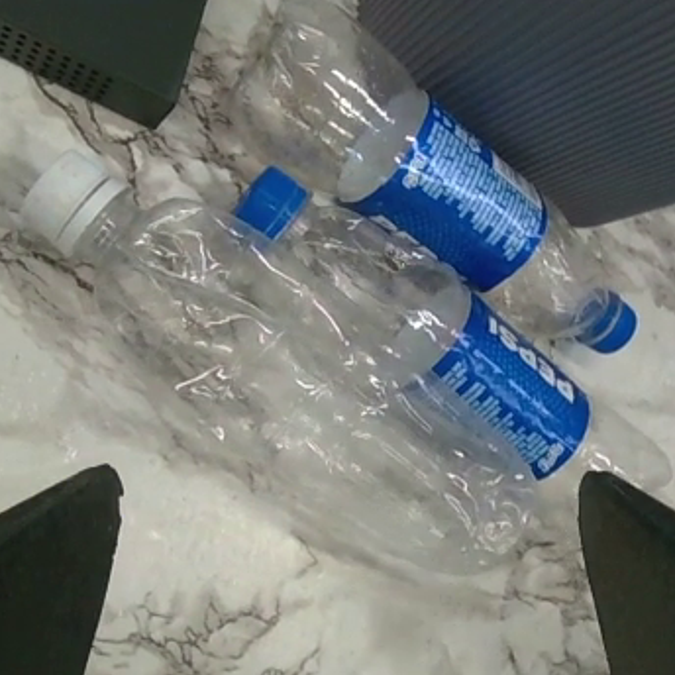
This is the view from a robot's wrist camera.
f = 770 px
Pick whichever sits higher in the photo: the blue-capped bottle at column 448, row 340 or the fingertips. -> The blue-capped bottle at column 448, row 340
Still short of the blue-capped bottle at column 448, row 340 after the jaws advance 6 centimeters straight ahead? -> Yes
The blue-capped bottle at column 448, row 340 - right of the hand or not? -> Yes
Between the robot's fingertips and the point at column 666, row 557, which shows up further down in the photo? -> The point at column 666, row 557
